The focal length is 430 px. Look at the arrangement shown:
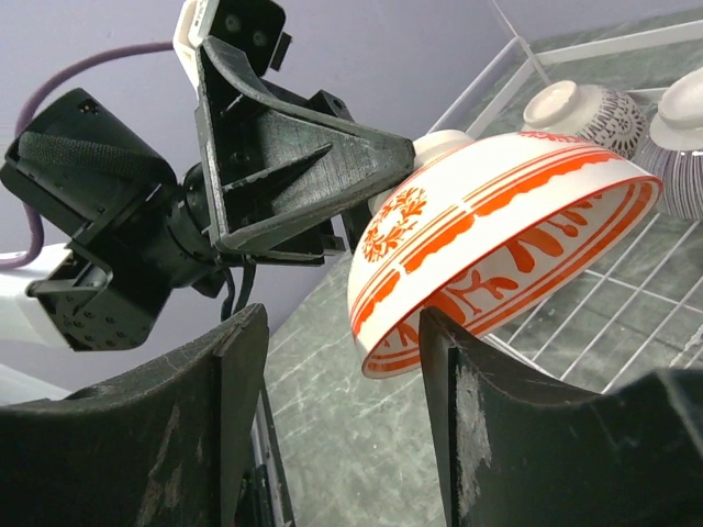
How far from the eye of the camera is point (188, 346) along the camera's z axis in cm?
10.4

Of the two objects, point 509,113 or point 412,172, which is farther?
point 509,113

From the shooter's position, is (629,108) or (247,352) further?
(629,108)

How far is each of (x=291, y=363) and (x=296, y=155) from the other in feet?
1.673

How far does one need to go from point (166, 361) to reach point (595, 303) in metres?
0.345

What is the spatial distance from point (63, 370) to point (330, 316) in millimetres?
439

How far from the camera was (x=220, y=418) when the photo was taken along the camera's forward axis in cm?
8.9

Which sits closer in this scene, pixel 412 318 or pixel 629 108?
pixel 412 318

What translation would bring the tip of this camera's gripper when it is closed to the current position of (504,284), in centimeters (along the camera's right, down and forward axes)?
(6.7, -0.6, 4.2)

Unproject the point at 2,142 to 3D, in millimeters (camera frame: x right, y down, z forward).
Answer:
(-472, -156, 565)

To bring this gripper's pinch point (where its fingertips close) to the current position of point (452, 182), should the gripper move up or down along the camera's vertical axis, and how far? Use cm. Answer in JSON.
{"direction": "up", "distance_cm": 3.8}

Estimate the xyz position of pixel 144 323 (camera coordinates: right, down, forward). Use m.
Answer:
(-0.139, 0.041, 0.276)

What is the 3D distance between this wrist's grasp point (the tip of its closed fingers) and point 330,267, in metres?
0.613

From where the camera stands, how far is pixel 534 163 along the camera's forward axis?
109 mm

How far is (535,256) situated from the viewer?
0.184 metres

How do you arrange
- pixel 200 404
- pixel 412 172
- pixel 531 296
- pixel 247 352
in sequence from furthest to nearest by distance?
pixel 531 296
pixel 412 172
pixel 247 352
pixel 200 404

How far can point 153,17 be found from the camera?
1.885ft

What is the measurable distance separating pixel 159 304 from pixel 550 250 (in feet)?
0.774

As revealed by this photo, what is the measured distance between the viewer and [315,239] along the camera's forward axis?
215 millimetres

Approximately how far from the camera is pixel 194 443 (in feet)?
0.248

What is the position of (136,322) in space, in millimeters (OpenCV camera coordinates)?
(-143, 40, 276)

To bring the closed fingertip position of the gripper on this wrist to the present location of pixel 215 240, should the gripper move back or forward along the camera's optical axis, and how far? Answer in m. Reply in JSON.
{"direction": "forward", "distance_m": 0.024}

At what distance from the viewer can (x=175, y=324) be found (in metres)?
0.725

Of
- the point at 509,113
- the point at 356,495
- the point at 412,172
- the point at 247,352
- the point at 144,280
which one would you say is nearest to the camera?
the point at 247,352

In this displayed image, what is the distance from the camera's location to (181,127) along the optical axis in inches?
24.78

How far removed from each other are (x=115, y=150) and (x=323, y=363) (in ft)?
1.346

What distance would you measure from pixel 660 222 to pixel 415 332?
0.291 m
